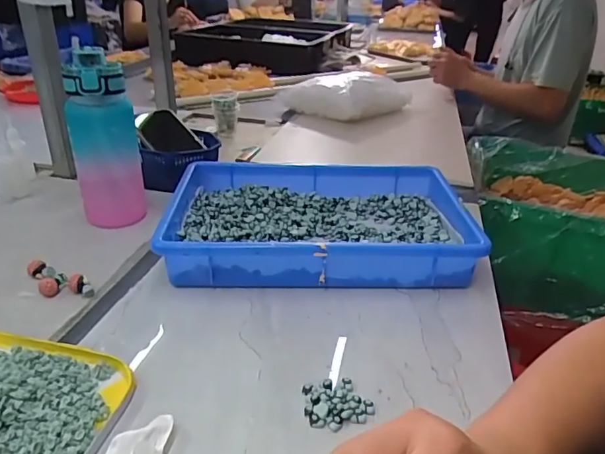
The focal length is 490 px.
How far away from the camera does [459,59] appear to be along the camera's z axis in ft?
4.64

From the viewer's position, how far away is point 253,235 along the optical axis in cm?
63.0

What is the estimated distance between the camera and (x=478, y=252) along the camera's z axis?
0.53 meters

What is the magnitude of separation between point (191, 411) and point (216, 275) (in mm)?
173

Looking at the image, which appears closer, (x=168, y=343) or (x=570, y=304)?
(x=168, y=343)

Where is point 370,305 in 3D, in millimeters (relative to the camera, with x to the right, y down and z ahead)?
(75, 86, 535)

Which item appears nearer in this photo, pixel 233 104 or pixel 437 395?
pixel 437 395

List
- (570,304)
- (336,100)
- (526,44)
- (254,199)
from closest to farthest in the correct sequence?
1. (254,199)
2. (570,304)
3. (336,100)
4. (526,44)

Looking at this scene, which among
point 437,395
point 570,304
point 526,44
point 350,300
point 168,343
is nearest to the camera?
point 437,395

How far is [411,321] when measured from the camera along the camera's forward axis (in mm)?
511

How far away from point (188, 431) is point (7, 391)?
0.466ft

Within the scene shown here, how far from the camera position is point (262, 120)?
116.4cm

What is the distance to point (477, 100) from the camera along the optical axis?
1506 mm

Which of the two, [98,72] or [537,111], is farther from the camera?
[537,111]

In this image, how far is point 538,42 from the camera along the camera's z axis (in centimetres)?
131.3

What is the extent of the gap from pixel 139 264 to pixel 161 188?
0.23 m

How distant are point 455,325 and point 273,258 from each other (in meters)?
0.21

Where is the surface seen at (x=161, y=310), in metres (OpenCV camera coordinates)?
(-0.148, 0.087, 0.518)

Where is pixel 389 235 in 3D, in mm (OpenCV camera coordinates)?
(116, 12, 642)

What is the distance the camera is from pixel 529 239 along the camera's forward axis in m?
0.95

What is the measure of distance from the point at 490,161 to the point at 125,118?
0.97 m

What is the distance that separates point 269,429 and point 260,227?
0.31 m

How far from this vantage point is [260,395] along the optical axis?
1.366 feet
